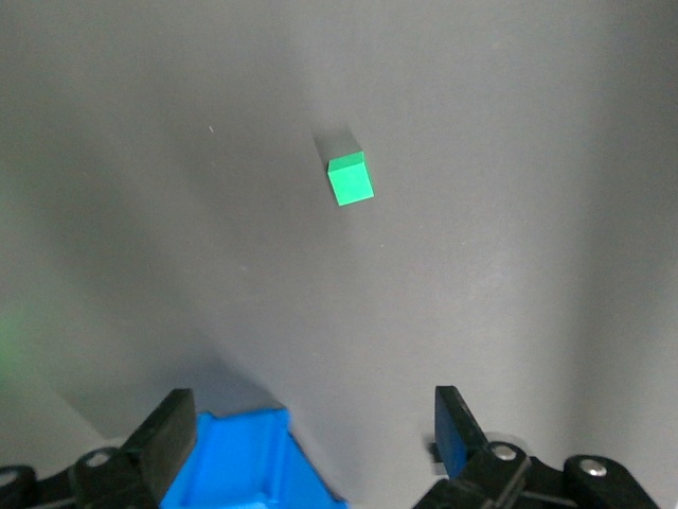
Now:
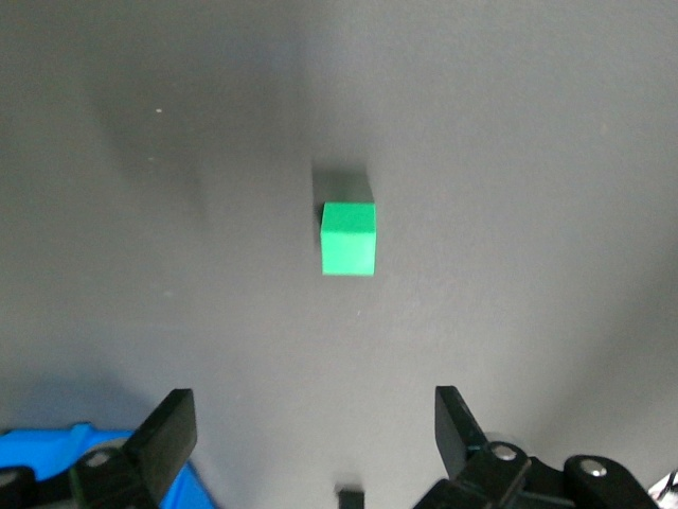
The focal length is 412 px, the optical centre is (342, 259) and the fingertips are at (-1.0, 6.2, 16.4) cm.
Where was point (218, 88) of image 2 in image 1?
[241, 102]
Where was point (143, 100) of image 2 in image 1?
[200, 124]
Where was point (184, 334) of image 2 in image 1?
[262, 301]
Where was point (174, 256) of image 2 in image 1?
[240, 233]
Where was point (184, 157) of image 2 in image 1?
[233, 155]
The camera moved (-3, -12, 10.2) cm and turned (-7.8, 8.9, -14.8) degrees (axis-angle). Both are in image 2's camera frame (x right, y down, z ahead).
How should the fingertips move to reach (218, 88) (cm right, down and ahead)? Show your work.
In image 1: (241, 102)
Lens distortion: small
Corrected for the turn = (241, 102) rotated by (7.8, -8.9, 14.8) degrees = (218, -7)
Shift in y = -7 - 88 = -95 px
Pixels from centre = -7 - 259 = -266 px
Depth = (focal length * move down - pixels from centre * move ahead) / shift = (412 * (-12) - (-266) * 10.2) / (-95) = (-4944 - (-2713.2)) / (-95) = -2230.8 / (-95) = 23.5 cm
Right of the camera = (x - centre x) * depth / focal length = (218 - 342) * 23.5 / 412 = -7.1 cm
Down from the camera = (y - centre y) * depth / focal length = (88 - 259) * 23.5 / 412 = -9.8 cm
Offset = (right, down, depth) - fingertips = (-7.1, -9.8, 23.5) - (-1.0, 6.2, 16.4) = (-6.1, -16.0, 7.1) cm
Would closing now pinch that exact spot? no
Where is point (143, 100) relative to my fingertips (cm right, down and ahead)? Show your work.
In image 1: (200, 124)
Lens distortion: small
Corrected for the turn = (200, 124) rotated by (7.8, -8.9, 14.8) degrees = (166, 2)
Shift in y = 2 - 100 = -98 px
Pixels from centre = 2 - 259 = -257 px
Depth = (focal length * move down - pixels from centre * move ahead) / shift = (412 * (-12) - (-257) * 10.2) / (-98) = (-4944 - (-2621.4)) / (-98) = -2322.6 / (-98) = 23.7 cm
Right of the camera ≈ -11.6 cm
Down from the camera ≈ -9.2 cm
Offset = (right, down, depth) - fingertips = (-11.6, -9.2, 23.7) - (-1.0, 6.2, 16.4) = (-10.6, -15.4, 7.3) cm
Would closing now pinch that exact spot? no
